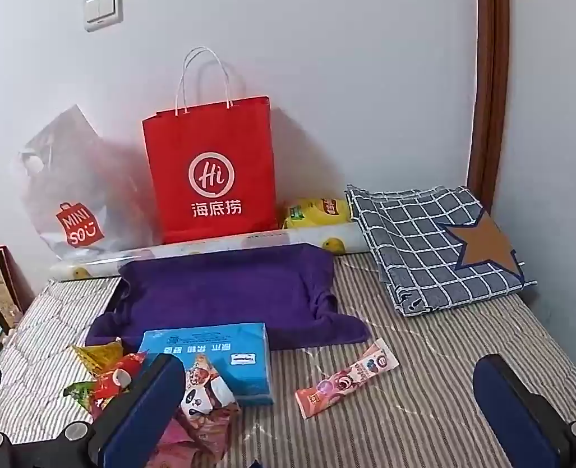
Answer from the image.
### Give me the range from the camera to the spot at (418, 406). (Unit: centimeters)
32.8 cm

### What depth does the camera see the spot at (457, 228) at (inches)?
23.4 in

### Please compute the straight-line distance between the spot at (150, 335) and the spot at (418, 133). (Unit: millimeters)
642 mm

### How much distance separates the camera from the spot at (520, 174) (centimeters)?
58.8 cm

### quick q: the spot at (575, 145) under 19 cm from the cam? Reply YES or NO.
NO

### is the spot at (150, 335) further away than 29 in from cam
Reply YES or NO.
NO

